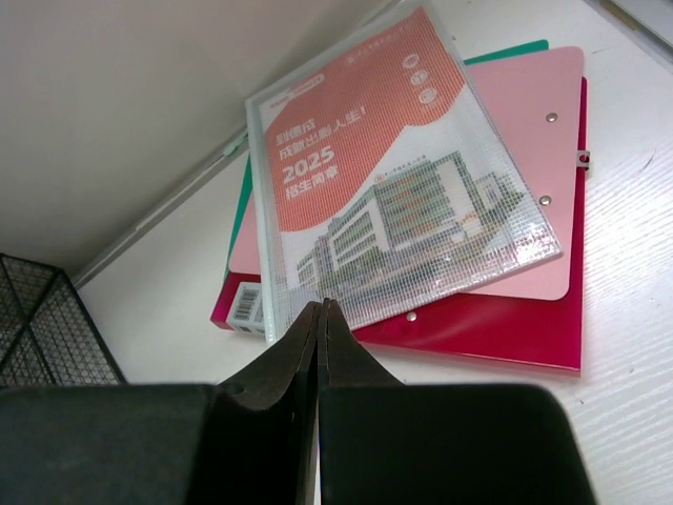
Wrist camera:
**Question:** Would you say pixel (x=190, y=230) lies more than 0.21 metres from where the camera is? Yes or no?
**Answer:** yes

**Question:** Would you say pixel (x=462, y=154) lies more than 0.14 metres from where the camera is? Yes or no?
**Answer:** yes

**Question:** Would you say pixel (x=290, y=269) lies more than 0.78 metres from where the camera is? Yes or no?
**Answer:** no

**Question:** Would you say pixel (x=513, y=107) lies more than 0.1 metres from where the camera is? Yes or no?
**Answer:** yes

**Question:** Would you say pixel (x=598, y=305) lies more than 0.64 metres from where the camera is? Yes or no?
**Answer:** no

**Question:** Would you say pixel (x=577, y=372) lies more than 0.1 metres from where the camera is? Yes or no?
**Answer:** yes

